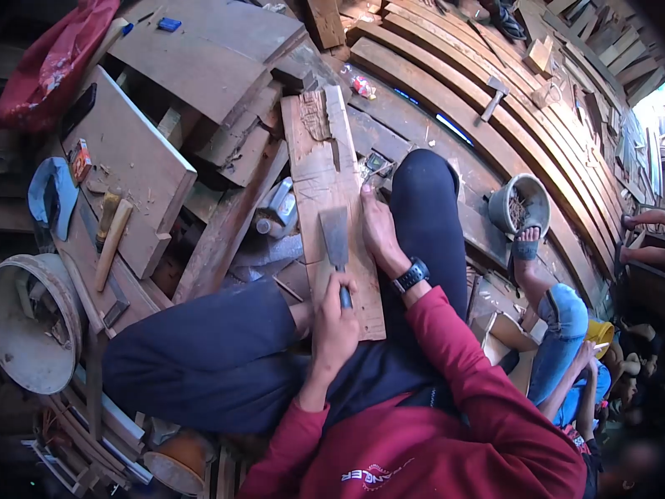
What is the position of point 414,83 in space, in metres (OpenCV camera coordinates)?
(0.338, -0.675, 0.844)

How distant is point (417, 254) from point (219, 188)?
0.449 m

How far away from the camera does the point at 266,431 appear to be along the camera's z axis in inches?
14.43

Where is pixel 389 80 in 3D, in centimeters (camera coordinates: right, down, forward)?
(25.0, -72.0, 90.2)

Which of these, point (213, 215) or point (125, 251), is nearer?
point (125, 251)

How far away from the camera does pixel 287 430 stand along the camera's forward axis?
0.321 meters

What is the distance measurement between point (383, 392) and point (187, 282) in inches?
20.40

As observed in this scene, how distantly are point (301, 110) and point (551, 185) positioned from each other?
121.8 centimetres

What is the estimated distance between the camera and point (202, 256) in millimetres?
566

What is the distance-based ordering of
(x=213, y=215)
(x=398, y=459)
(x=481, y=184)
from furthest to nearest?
(x=481, y=184)
(x=213, y=215)
(x=398, y=459)

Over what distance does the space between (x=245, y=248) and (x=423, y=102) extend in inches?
38.92

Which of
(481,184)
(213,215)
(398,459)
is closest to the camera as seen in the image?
(398,459)

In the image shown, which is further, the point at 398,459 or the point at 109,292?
the point at 109,292

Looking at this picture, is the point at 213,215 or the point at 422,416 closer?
the point at 422,416

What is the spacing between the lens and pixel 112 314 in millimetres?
364

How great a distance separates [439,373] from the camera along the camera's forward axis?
391 mm

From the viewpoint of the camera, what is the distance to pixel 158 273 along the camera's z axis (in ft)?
3.268

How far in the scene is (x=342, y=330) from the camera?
0.327 meters

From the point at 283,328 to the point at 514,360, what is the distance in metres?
0.678

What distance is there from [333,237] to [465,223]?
0.736 m

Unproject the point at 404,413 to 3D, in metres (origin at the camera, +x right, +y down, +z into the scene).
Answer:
(0.113, 0.249, 0.323)

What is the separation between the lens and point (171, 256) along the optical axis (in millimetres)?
995

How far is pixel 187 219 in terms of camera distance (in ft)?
3.268
